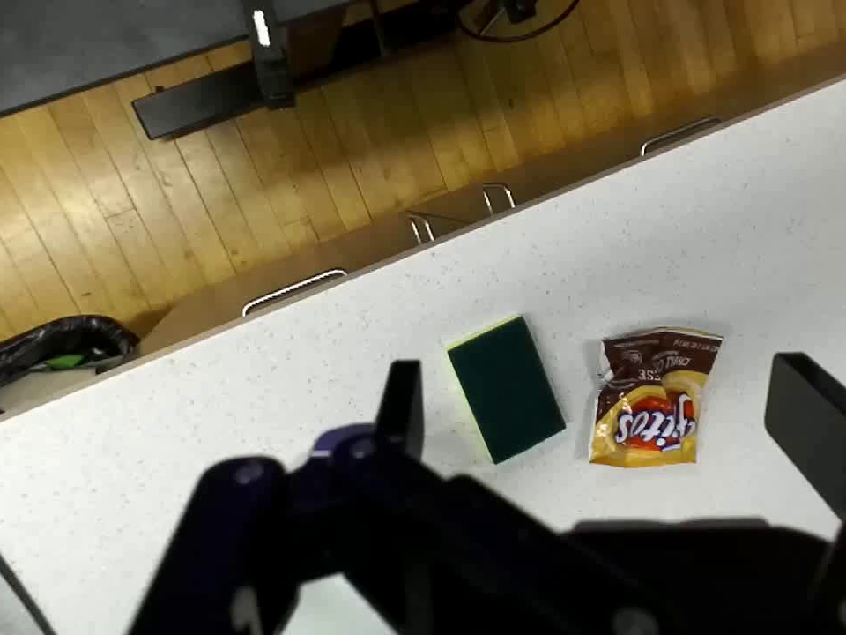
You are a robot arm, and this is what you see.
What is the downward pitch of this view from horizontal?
about 74°

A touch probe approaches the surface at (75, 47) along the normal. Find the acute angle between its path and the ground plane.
about 85°

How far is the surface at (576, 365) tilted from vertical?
about 90°

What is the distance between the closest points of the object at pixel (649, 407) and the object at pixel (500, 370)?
about 2.6 cm

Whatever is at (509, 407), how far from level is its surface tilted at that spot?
about 0°

